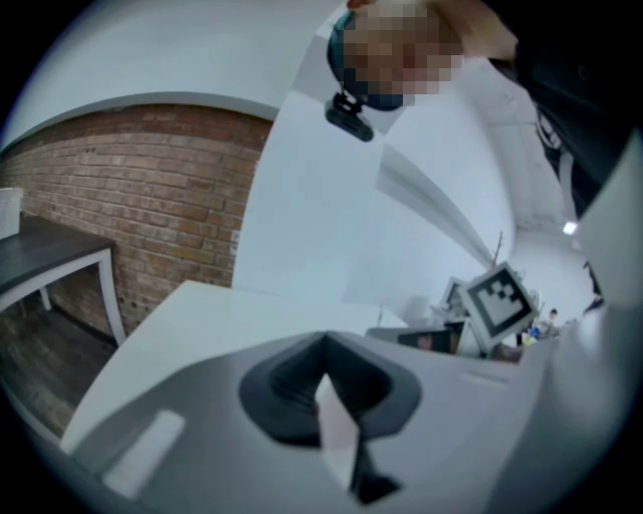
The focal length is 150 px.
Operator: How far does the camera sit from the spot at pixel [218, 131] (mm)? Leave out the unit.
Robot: 444
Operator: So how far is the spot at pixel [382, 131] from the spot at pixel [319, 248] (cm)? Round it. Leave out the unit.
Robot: 53
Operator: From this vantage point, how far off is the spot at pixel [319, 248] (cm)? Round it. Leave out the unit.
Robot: 51
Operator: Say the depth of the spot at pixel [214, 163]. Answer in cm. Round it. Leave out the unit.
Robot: 48
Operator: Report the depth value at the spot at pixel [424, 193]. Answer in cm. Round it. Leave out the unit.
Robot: 85
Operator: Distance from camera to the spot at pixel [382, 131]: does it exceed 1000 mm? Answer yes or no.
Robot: No.
